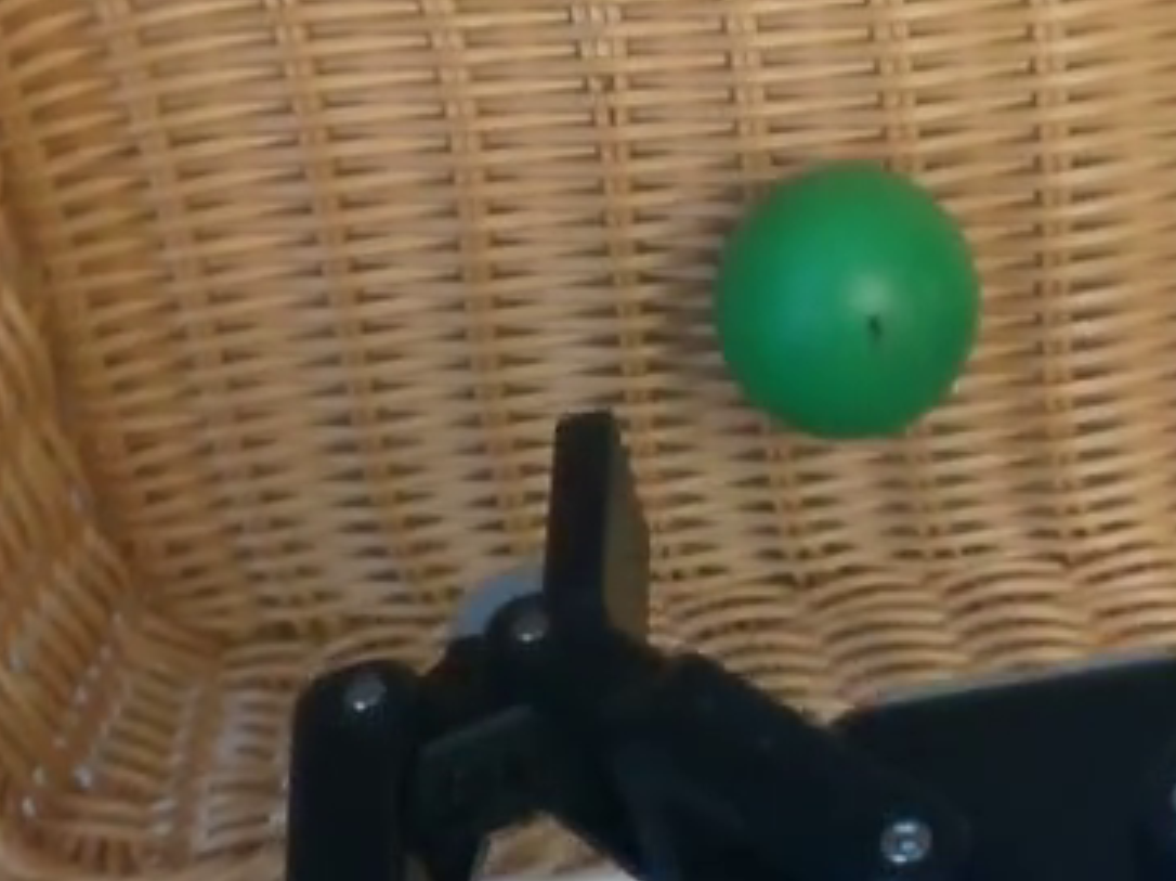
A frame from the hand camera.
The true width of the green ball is 4 cm.
